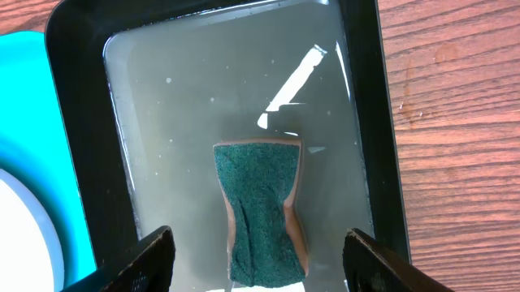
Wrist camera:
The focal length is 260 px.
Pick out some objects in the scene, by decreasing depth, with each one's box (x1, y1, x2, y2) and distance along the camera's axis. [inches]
1. white plate: [0, 169, 64, 292], 8.1 in
2. cyan plastic tray: [0, 32, 96, 286], 8.0 in
3. black plastic tray: [46, 0, 410, 266], 6.5 in
4. dark green cloth: [214, 143, 305, 288], 6.3 in

